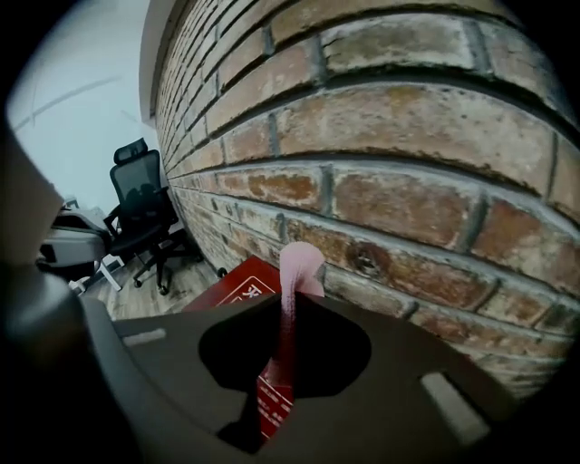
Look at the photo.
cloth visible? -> yes
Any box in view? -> yes
